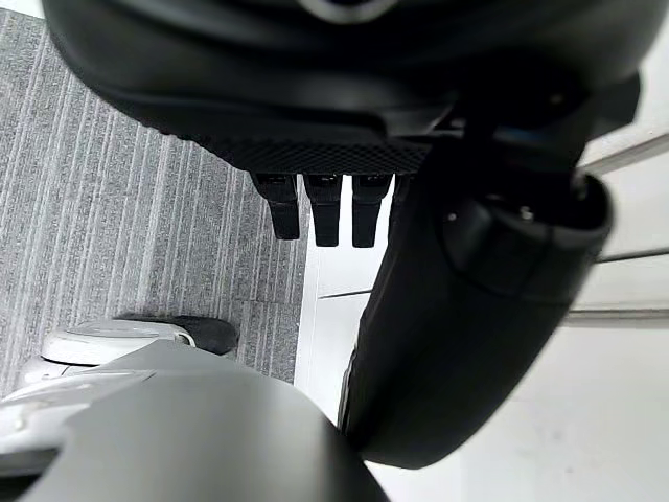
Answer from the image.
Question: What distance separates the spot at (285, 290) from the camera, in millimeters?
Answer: ~605 millimeters

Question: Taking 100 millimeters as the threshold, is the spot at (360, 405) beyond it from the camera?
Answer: no

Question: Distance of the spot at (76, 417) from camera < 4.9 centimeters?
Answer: no

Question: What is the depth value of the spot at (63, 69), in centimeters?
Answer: ~50.1 centimeters

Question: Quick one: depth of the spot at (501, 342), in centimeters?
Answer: ~4.6 centimeters

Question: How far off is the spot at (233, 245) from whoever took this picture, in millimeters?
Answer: ~576 millimeters

